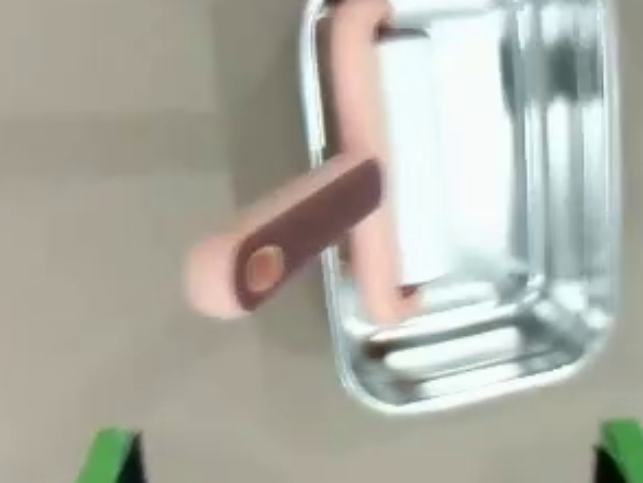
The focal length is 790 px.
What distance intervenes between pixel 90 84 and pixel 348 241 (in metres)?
0.12

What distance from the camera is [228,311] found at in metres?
0.20

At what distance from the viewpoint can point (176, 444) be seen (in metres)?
0.37

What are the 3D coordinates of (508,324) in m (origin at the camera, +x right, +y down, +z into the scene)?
(0.090, 0.040, 0.374)

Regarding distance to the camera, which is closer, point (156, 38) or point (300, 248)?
point (300, 248)

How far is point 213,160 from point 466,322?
5.65 inches

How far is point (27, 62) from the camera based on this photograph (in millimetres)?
307

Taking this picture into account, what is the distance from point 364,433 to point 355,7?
21.3cm

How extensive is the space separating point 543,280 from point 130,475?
0.28 meters

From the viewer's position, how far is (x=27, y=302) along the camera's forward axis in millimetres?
333

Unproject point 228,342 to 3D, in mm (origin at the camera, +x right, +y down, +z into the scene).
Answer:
(-43, 46, 360)

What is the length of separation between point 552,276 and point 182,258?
0.573 ft

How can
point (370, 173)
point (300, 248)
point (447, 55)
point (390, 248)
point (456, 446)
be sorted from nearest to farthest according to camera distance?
1. point (300, 248)
2. point (370, 173)
3. point (390, 248)
4. point (447, 55)
5. point (456, 446)

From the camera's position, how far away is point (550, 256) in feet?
1.23

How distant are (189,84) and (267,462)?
0.612 feet

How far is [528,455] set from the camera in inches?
16.50

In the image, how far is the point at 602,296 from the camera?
335 mm

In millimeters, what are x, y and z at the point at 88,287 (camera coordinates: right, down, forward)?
(-102, 20, 338)

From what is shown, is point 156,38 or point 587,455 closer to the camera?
point 156,38

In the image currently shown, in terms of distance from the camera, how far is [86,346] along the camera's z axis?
345mm

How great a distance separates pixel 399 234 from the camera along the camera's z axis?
1.034ft

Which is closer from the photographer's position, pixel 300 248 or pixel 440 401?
pixel 300 248

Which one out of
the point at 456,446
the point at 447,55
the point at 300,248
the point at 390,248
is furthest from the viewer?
the point at 456,446
